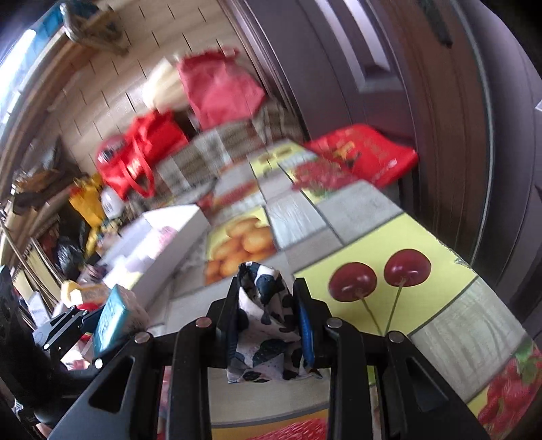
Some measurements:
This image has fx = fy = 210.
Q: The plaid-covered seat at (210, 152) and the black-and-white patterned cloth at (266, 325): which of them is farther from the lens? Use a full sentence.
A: Of the plaid-covered seat at (210, 152) and the black-and-white patterned cloth at (266, 325), the more remote from the camera is the plaid-covered seat.
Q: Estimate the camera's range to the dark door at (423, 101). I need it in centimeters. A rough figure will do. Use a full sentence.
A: Measured from the camera, the dark door at (423, 101) is 18 cm away.
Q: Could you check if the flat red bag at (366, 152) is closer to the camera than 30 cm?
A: no
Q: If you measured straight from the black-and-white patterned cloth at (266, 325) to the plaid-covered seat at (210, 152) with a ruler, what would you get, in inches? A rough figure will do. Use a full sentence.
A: Measured point to point, the black-and-white patterned cloth at (266, 325) and the plaid-covered seat at (210, 152) are 28 in apart.
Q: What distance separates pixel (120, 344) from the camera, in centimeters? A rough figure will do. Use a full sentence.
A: The distance from the camera to pixel (120, 344) is 11 cm.
